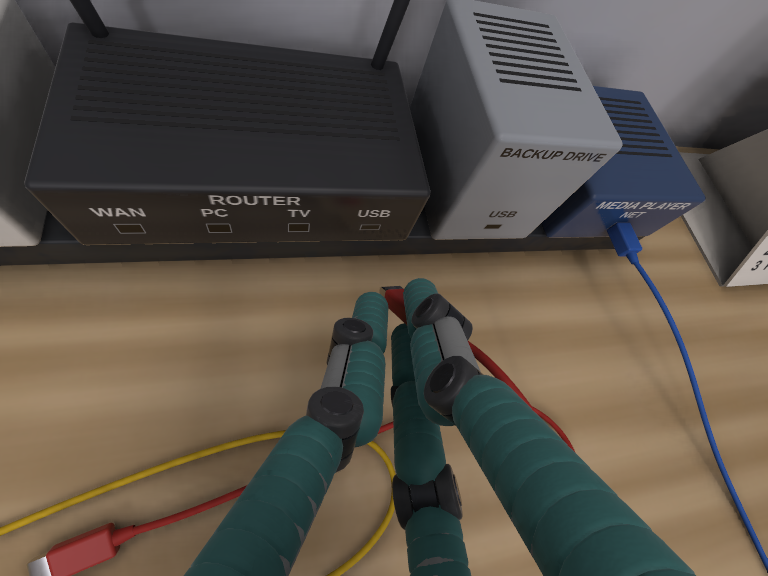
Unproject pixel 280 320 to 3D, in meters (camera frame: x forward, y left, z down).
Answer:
(0.274, 0.077, 0.024)

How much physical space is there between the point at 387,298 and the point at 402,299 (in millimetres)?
10

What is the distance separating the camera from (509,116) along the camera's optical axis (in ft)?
0.69

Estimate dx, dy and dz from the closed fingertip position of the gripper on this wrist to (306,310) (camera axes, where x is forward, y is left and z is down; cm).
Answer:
(11.5, 6.7, 0.1)

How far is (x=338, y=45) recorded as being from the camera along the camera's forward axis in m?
0.31

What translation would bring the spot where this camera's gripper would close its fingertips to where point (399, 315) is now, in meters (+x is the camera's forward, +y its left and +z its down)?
(0.012, 0.000, -0.002)

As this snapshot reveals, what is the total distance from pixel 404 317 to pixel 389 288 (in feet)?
0.09

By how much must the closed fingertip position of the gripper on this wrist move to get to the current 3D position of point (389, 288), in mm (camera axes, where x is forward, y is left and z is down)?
(31, 4, -16)

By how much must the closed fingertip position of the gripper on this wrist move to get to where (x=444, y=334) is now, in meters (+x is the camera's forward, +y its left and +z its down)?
(-0.051, -0.012, -0.001)

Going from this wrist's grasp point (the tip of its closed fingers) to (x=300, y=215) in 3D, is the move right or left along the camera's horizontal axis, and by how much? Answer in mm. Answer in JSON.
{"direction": "left", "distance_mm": 62}

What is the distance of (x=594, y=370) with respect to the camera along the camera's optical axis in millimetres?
319

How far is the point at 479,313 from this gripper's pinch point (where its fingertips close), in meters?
0.17

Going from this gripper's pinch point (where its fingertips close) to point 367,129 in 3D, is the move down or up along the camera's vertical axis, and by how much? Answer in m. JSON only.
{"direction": "up", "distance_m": 0.124}

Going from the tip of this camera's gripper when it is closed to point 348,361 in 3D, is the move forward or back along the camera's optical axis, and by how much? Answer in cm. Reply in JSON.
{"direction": "back", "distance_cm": 4.6}

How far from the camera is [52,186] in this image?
0.608 feet

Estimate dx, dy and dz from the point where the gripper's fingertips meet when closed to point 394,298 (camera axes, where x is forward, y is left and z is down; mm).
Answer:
(16, 2, -11)

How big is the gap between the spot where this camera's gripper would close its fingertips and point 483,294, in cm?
17.8

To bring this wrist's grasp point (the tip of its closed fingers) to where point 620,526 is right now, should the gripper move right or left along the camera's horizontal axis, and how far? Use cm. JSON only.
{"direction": "right", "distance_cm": 2.3}

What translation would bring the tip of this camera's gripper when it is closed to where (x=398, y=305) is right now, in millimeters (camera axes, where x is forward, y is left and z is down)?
(13, 0, -7)
